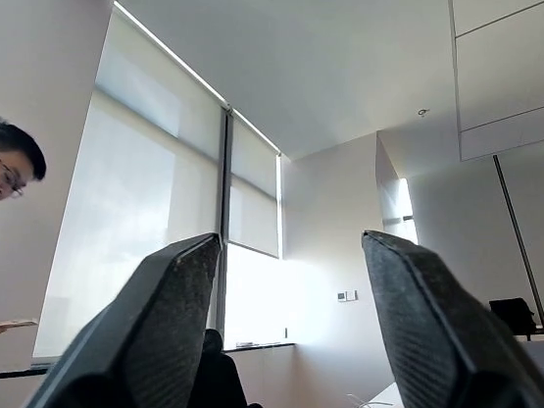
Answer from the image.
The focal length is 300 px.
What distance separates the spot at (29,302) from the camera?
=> Depth: 105.0 cm.
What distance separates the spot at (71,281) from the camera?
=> Depth: 127.3 cm.
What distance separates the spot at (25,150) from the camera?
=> Depth: 87.1 cm.
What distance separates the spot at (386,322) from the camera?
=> Depth: 7.7 cm.
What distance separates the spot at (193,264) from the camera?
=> Depth: 7.9 cm.
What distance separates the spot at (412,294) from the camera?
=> Depth: 6.3 cm.
